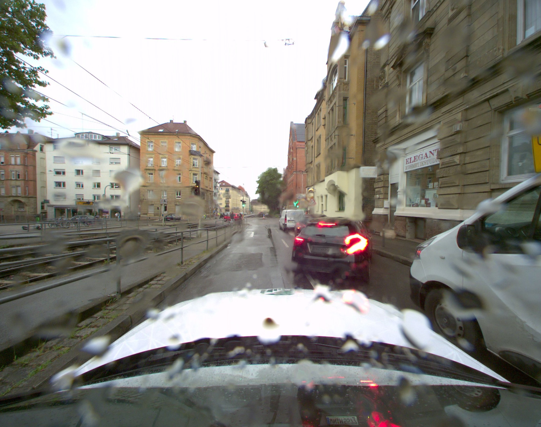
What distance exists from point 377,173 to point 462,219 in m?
10.4

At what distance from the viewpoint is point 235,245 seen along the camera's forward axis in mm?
9783

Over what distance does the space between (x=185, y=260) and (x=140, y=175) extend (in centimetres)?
4981

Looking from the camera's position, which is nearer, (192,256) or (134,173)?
(192,256)

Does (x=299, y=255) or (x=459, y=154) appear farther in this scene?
(x=459, y=154)

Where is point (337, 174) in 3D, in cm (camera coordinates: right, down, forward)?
(507, -303, 1626)

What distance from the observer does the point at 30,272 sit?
582 cm

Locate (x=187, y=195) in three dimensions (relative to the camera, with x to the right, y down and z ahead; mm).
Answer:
(-20086, -3865, 46637)

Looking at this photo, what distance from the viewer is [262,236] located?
1301cm

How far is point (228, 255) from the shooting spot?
7.32 meters

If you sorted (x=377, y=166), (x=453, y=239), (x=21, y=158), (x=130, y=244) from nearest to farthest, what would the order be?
1. (x=453, y=239)
2. (x=130, y=244)
3. (x=377, y=166)
4. (x=21, y=158)

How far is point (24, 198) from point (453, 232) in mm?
71265

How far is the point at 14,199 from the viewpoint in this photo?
44.5m

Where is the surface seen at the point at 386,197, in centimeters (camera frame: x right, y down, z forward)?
(617, -79, 1115)

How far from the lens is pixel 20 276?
559 cm

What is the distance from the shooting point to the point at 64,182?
161 feet

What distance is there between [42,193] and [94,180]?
13.8 m

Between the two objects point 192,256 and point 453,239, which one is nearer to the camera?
point 453,239

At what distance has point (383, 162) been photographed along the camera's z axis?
36.6 ft

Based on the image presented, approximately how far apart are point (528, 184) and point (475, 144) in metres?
6.70

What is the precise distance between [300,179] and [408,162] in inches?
1739

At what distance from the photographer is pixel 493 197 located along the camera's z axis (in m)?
1.77

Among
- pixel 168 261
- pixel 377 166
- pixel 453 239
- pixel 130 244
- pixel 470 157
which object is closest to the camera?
pixel 453 239
